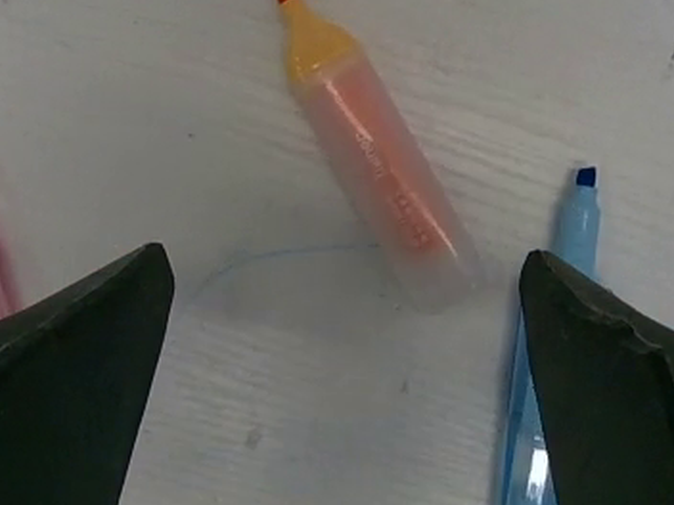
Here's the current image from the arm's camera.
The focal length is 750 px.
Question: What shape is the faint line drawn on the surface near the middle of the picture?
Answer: A gentle curve

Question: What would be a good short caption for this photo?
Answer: Uncapped markers on a pale tabletop

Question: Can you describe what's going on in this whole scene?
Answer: Two dark gripper fingers reach in from the lower left and right over a pale, slightly marked surface. An orange-red marker with a yellow-orange neck lies near the top center, and a light blue marker with a dark blue tip lies on the right, partly hidden by a finger. A blurry pink object is just visible at the left edge.

Question: camera to the blue marker at 529,488 distance pls
Tell me briefly.
Answer: Somewhere near 22.0 centimetres.

Question: Distance of the uncapped orange-red marker at 376,163 relative to the blue marker at 529,488? Tell me briefly.
Answer: Around 10.4 centimetres, point to point.

Question: Could you estimate how far the uncapped orange-red marker at 376,163 is from the camera? Answer in a sentence.
Answer: The camera is 20.9 centimetres from the uncapped orange-red marker at 376,163.

